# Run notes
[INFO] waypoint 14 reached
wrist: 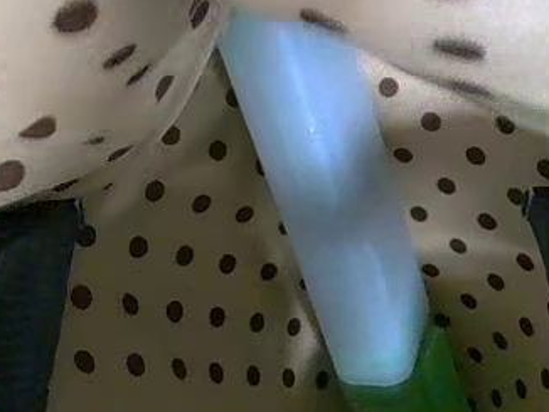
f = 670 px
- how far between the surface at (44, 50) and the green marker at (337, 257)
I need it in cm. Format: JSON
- {"value_cm": 6.7}
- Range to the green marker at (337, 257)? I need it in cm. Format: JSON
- {"value_cm": 11.7}
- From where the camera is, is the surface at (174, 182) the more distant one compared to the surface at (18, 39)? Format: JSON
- {"value": true}
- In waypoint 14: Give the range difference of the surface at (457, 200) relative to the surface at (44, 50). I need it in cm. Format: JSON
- {"value_cm": 7.1}
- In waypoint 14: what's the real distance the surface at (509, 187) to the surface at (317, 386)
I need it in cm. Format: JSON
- {"value_cm": 5.7}
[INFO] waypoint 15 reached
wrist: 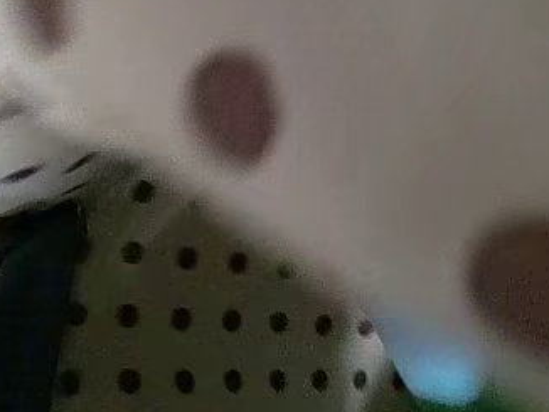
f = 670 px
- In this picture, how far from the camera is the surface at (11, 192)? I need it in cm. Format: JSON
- {"value_cm": 7.7}
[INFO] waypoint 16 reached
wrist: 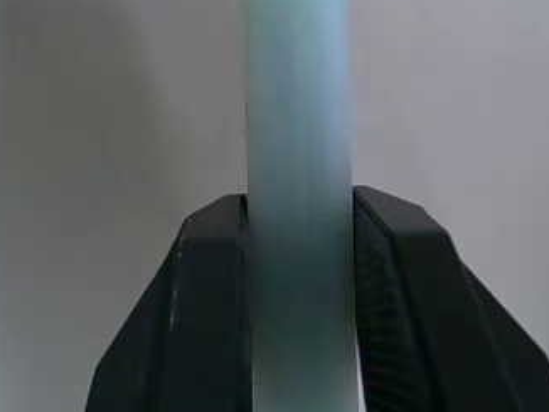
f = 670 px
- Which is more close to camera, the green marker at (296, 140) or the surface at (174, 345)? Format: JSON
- {"value": "surface at (174, 345)"}
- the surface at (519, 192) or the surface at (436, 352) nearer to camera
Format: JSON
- {"value": "surface at (436, 352)"}
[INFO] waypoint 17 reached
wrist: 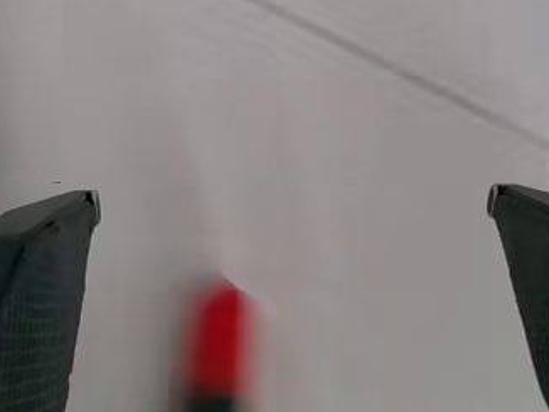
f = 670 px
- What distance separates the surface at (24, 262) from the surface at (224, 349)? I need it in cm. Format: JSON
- {"value_cm": 11.6}
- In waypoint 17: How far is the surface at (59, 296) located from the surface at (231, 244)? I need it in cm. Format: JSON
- {"value_cm": 12.0}
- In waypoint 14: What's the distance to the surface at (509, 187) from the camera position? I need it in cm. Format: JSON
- {"value_cm": 13.1}
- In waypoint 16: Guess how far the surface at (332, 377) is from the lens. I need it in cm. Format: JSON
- {"value_cm": 9.0}
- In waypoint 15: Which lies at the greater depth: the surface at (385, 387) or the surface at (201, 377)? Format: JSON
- {"value": "surface at (385, 387)"}
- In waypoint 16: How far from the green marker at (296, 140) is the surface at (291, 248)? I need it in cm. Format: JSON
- {"value_cm": 1.4}
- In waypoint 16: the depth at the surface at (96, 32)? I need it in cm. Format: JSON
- {"value_cm": 14.9}
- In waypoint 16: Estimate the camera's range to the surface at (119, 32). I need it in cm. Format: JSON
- {"value_cm": 14.8}
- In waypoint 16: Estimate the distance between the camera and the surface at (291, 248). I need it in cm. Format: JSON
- {"value_cm": 8.8}
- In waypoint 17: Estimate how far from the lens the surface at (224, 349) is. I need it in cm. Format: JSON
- {"value_cm": 18.3}
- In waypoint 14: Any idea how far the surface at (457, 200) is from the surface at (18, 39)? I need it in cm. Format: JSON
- {"value_cm": 9.7}
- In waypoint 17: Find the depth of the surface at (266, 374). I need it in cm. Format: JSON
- {"value_cm": 18.1}
